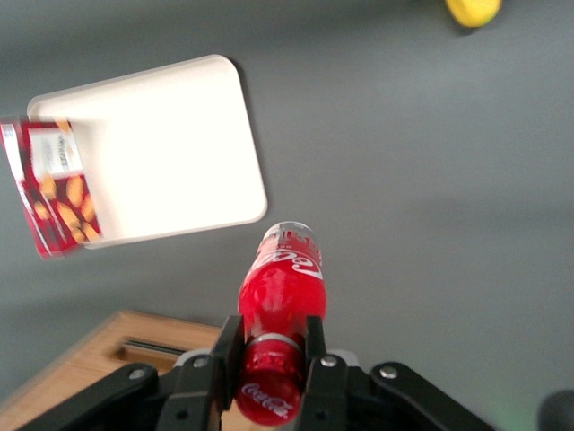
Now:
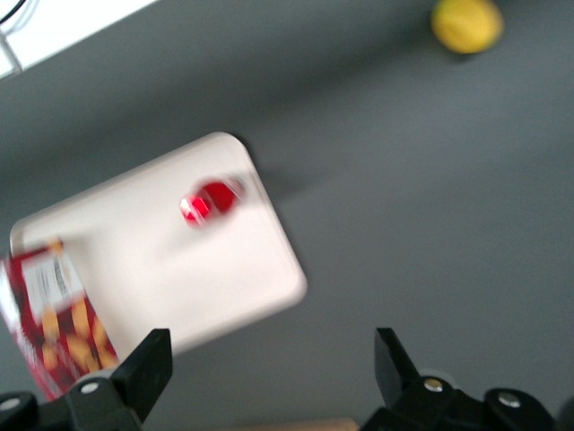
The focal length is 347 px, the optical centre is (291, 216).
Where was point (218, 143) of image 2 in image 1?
[215, 63]
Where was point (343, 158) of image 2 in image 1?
[325, 103]
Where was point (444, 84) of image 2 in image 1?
[439, 52]
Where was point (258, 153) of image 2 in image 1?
[250, 80]
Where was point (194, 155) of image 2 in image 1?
[193, 70]
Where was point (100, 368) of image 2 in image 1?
[85, 238]
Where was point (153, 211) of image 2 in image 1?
[150, 113]
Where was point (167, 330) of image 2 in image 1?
on the gripper
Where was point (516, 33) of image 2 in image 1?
[526, 14]
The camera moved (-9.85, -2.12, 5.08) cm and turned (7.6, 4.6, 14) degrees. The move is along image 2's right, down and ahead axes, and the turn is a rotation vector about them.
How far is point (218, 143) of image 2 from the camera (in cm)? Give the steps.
Same point in image 1: (215, 63)
Lens distortion: small
With the camera's turn undone = (215, 63) rotated by (-7.6, -4.6, -14) degrees = (161, 137)
Disparity in x = 161 − 218 = -57 px
Pixels from centre = 161 − 291 = -130 px
Depth = (focal length × move right − pixels from centre × move ahead) ÷ disparity = (347 × (-9.85) − (-130) × 5.08) ÷ (-57) = (-3417.95 − (-660.4)) ÷ (-57) = -2757.55 ÷ (-57) = 48.4 cm
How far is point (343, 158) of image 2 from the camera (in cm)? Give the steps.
Same point in image 1: (325, 103)
Lens distortion: small
With the camera's turn undone = (325, 103) rotated by (-7.6, -4.6, -14) degrees = (275, 151)
Disparity in x = 275 − 343 = -68 px
Pixels from centre = 275 − 291 = -16 px
Depth = (focal length × move right − pixels from centre × move ahead) ÷ disparity = (347 × (-9.85) − (-16) × 5.08) ÷ (-68) = (-3417.95 − (-81.28)) ÷ (-68) = -3336.67 ÷ (-68) = 49.1 cm
